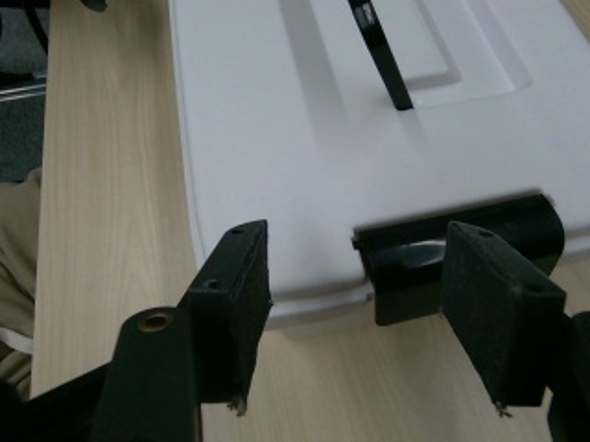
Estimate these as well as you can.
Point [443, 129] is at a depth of 15.1 centimetres.
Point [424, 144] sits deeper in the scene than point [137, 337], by 8.4 centimetres.
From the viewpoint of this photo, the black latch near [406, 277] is 12.9 centimetres away.
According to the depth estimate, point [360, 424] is 24.0 centimetres from the camera.
